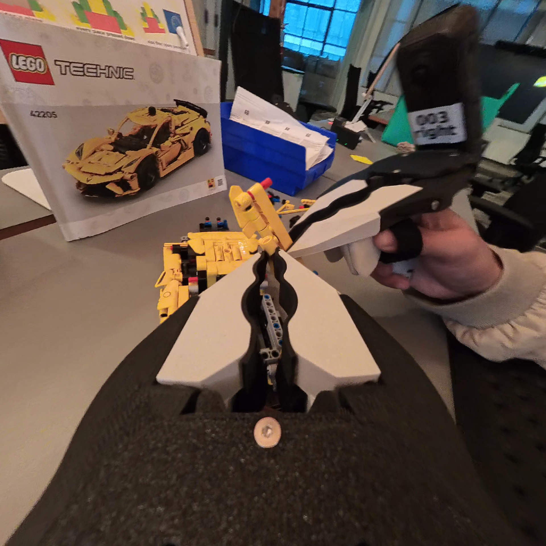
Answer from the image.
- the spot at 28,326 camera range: 19.8 centimetres.
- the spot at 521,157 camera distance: 369.7 centimetres.
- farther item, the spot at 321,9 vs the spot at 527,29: The spot at 321,9.
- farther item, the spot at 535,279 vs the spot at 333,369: The spot at 535,279.
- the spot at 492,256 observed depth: 20.9 centimetres.
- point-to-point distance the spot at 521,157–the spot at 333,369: 572.0 centimetres.
